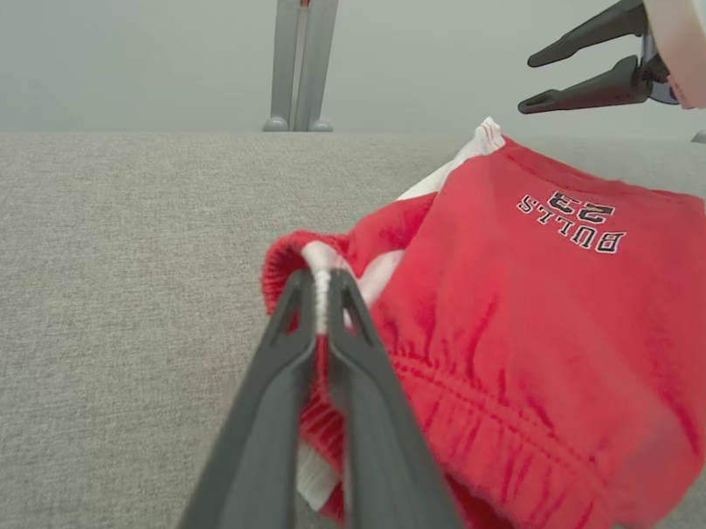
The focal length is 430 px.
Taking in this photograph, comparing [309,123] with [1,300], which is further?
[309,123]

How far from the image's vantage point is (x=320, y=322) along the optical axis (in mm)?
89

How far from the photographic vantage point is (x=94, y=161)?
0.856 ft

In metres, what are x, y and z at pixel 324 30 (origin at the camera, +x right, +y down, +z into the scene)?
(-0.039, -0.330, 0.590)

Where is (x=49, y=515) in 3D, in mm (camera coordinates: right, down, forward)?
(-92, 77, 118)

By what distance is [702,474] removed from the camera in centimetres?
18.0

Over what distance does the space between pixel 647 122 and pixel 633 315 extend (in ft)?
3.037

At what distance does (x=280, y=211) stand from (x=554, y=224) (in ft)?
0.534

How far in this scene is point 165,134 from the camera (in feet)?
1.014

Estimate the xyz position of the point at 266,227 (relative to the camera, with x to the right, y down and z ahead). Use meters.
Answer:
(-0.048, -0.021, 0.234)

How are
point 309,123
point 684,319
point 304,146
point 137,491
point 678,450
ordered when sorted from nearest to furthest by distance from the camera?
point 137,491
point 678,450
point 684,319
point 304,146
point 309,123

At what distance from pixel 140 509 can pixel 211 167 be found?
0.211 meters

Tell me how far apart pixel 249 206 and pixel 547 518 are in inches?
7.92

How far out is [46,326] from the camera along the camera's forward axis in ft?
0.530

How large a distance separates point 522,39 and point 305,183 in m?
0.607

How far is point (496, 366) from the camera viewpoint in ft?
0.463

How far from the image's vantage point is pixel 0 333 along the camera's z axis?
155 millimetres

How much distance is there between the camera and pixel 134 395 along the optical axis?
150mm

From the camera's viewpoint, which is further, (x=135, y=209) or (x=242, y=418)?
(x=135, y=209)

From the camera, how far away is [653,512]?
0.144m

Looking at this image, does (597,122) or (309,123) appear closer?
(309,123)

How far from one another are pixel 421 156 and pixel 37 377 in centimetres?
29.5

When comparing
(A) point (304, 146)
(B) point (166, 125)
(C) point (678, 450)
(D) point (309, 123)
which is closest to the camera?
(C) point (678, 450)
